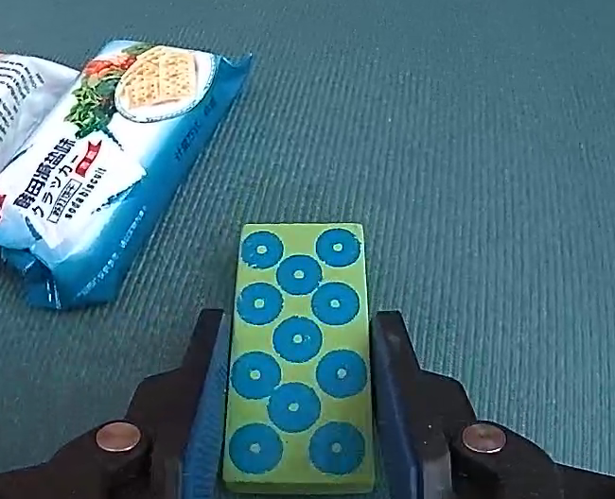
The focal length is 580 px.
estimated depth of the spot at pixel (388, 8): 206 millimetres
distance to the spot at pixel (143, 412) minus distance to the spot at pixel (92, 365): -47 millimetres
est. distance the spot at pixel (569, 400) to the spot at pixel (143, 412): 93 millimetres
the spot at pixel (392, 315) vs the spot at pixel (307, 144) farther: the spot at pixel (307, 144)
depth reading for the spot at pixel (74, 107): 153 millimetres
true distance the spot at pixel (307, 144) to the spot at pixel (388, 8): 76 millimetres
